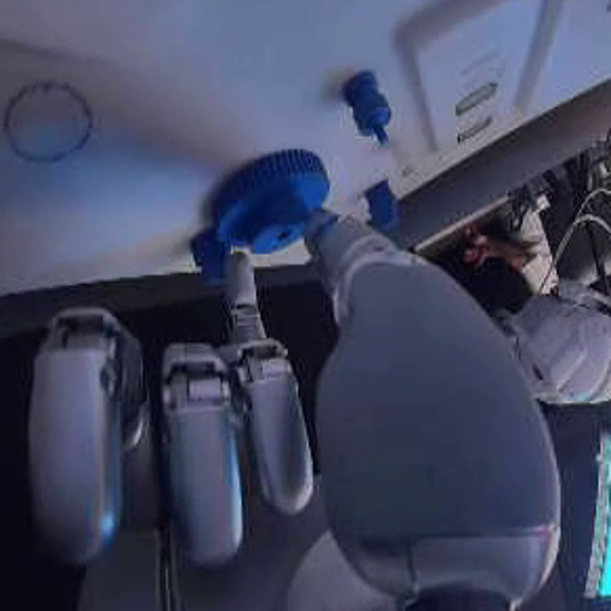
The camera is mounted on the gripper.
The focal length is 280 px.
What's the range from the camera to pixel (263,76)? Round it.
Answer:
I'd say 8 cm.
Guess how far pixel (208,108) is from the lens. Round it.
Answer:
Maybe 8 cm.
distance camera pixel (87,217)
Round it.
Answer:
9 cm.
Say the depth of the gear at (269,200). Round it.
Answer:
Approximately 13 cm.
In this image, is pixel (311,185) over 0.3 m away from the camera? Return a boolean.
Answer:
False
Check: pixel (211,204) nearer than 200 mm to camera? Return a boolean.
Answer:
True
